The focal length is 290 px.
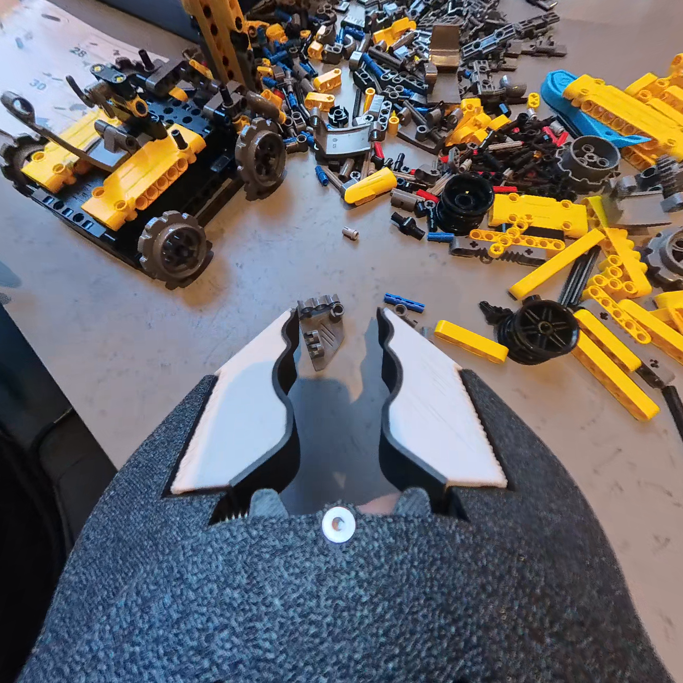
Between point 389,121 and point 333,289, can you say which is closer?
point 333,289

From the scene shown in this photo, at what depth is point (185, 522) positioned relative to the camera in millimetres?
55

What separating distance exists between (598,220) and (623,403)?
0.371 feet

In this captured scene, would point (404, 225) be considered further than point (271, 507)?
Yes

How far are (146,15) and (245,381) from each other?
37.7cm

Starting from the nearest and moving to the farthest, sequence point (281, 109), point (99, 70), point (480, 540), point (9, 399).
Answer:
point (480, 540) < point (99, 70) < point (281, 109) < point (9, 399)

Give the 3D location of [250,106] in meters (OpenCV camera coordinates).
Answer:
(-0.060, -0.154, 0.188)

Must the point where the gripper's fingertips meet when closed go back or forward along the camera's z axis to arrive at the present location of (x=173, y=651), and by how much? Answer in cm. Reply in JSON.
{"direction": "back", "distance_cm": 11.5}

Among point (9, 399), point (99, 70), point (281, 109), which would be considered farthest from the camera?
point (9, 399)

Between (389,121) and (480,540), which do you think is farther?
(389,121)

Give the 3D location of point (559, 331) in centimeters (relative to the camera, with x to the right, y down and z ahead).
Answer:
(11.0, -0.5, 14.6)

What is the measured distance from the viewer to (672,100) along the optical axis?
0.20 m

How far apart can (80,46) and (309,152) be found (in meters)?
0.24

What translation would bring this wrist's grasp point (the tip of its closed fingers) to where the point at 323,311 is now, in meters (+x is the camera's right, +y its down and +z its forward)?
(-0.010, -0.003, 0.014)

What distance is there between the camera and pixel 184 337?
168 millimetres

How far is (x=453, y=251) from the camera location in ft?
0.58

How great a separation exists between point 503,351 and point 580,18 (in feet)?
1.09

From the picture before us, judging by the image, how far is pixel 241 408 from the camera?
80 millimetres

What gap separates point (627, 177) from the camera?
158mm

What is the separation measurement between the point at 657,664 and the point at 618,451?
5.41 inches

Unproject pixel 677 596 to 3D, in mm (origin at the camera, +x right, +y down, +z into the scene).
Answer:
(145, 110, 124)

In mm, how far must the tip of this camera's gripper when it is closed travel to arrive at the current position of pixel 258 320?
52

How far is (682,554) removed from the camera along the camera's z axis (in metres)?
0.13

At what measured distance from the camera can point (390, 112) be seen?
21.4 centimetres

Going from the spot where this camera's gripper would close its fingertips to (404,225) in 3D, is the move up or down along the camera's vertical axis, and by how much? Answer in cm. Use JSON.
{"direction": "up", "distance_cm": 5.9}

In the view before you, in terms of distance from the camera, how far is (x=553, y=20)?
0.789 feet

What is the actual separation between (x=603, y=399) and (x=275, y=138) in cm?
24.0
